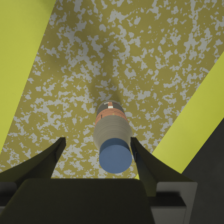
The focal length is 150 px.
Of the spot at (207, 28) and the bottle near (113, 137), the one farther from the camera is the spot at (207, 28).
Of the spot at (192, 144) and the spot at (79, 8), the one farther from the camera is the spot at (192, 144).
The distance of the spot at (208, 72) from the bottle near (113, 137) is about 8.5 inches.
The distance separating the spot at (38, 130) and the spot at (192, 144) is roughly 11.7 inches.
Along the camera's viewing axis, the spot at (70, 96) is 10.0 inches out.
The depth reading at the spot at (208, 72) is 9.9 inches.
